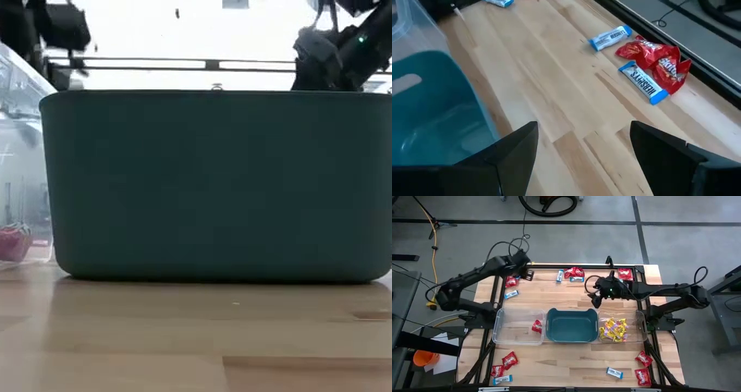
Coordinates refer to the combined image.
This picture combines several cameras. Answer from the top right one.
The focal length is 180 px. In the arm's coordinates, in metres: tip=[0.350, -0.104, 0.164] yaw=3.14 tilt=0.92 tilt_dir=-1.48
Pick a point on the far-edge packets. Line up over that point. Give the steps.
Far-edge packets: pixel (654, 57)
Spot straight below the gripper: (592, 173)
Error right in the picture ~ 0.124 m
Error up in the picture ~ 0.189 m
Picture right, in the arm's axes = (cos(yaw), sin(yaw)) = (cos(3.14), sin(3.14)) = (-1.000, 0.002)
Picture up, in the arm's axes = (-sin(yaw), cos(yaw)) = (-0.002, -1.000)
Move = error right * picture right + error up * picture up = 0.124 * (-1.000, 0.002) + 0.189 * (-0.002, -1.000) = (-0.124, -0.189) m
Target = tip + move = (0.350, -0.104) + (-0.124, -0.189) = (0.226, -0.293) m
Length of the move = sqrt((-0.124)**2 + (-0.189)**2) = 0.226 m
Lined up to begin with (within 0.02 m)? 0.226 >= 0.02, so no
